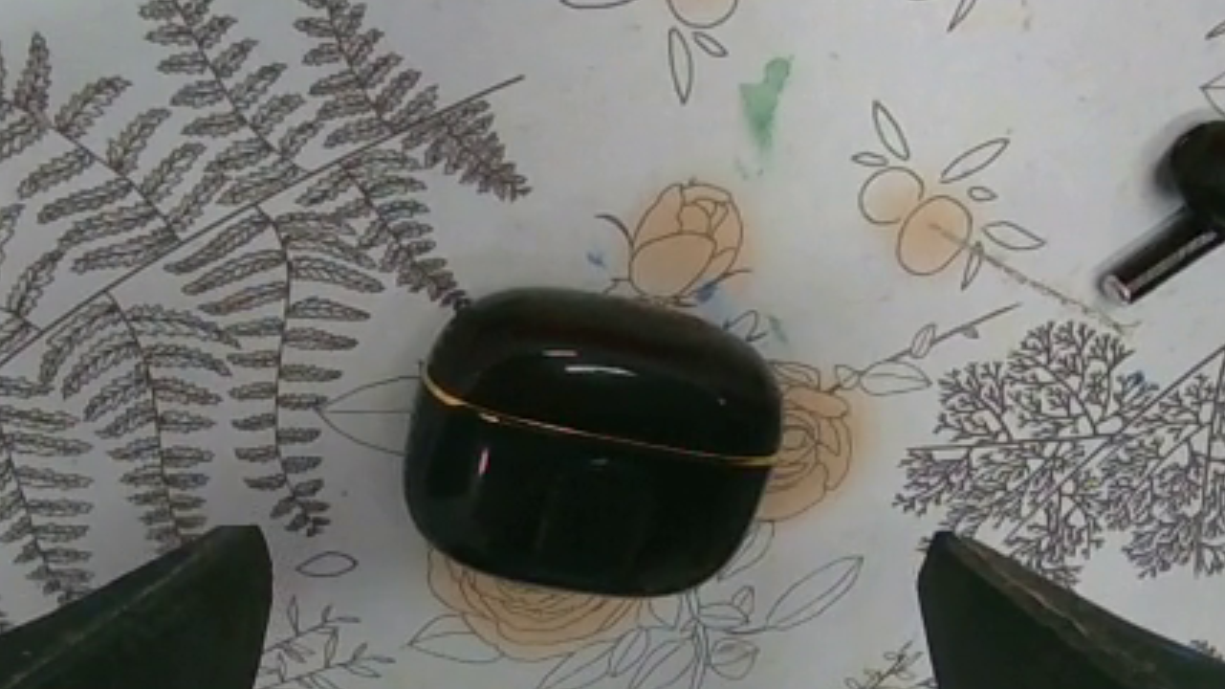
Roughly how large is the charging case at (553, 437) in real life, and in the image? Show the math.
Physical span ≈ 5.2 cm
Endpoints: (411, 414), (770, 473)
Apparent span = √((770 − 411)² + (473 − 414)²) = 364 px
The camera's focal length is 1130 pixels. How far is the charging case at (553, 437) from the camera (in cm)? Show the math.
Distance from the camera = focal length × physical span ÷ apparent span = 1130 × 5.2 ÷ 364 = 16.1 cm
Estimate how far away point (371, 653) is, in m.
0.193
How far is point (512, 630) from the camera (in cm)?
19.5
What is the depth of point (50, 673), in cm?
9.3
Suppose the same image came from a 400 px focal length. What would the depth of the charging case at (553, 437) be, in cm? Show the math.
Distance from the camera = focal length × physical span ÷ apparent span = 400 × 5.2 ÷ 364 = 5.7 cm
